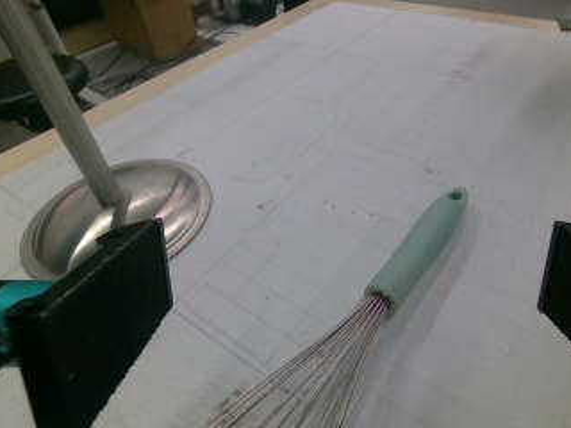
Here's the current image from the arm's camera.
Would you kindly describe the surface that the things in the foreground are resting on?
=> They are on a white tabletop with a light wooden edge.
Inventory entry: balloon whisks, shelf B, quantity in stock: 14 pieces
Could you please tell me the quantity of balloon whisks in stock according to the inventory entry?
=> 14 pieces
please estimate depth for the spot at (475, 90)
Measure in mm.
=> 418 millimeters
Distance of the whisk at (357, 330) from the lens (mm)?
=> 225 millimeters
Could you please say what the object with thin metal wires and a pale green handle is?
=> A whisk
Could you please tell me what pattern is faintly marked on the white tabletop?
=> A grid of lines
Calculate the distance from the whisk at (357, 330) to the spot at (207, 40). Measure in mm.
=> 2418 millimeters
